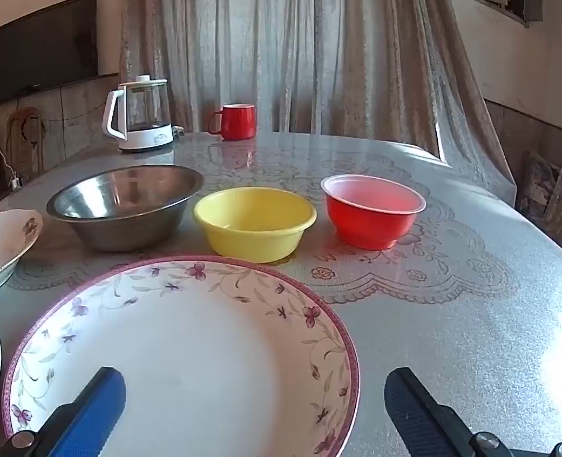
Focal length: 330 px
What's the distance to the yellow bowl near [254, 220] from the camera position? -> 36.1 cm
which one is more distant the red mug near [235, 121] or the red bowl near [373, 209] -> the red mug
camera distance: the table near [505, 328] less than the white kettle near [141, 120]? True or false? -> true
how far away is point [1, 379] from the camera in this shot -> 14.8 cm
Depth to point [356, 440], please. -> 14.9 cm
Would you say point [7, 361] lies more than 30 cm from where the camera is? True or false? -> false
